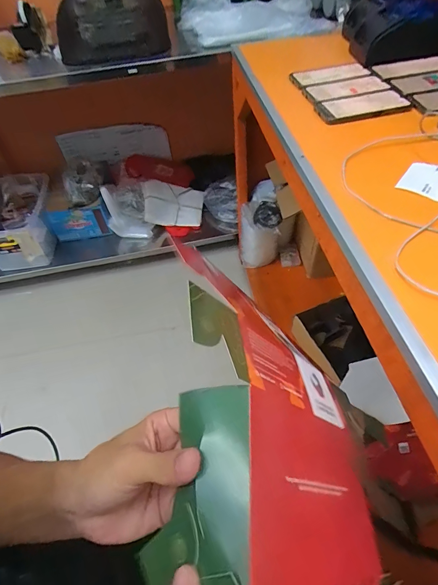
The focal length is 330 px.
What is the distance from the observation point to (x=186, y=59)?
3.491 ft

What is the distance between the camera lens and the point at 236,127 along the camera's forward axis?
107.1cm

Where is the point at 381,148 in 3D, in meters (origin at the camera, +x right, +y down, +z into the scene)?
(0.267, -0.236, 0.537)

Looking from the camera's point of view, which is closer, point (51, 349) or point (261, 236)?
point (261, 236)

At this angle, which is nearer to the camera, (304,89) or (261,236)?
(304,89)

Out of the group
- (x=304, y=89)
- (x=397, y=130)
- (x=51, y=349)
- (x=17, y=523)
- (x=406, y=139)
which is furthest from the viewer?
(x=51, y=349)

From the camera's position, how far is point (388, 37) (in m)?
0.772

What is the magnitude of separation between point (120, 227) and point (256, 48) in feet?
3.088

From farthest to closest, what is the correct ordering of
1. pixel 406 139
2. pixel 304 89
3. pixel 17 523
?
pixel 304 89, pixel 406 139, pixel 17 523

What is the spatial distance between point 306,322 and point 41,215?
1.264 metres

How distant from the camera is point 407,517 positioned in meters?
0.738

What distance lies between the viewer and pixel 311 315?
3.589 ft

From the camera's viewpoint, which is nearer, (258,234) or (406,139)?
(406,139)

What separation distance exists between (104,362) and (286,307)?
2.873 ft

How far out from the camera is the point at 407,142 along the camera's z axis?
1.774 ft

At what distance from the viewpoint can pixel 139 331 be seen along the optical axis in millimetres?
1500

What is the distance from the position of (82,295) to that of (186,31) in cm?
113.5

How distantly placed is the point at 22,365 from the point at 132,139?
1.376m

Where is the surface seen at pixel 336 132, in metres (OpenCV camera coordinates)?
(0.220, -0.300, 0.616)

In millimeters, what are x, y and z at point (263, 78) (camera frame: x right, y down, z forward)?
(152, -727, 1114)

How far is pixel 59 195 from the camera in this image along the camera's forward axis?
1.474m

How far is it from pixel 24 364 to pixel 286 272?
1241 mm

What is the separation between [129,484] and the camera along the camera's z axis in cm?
21.7
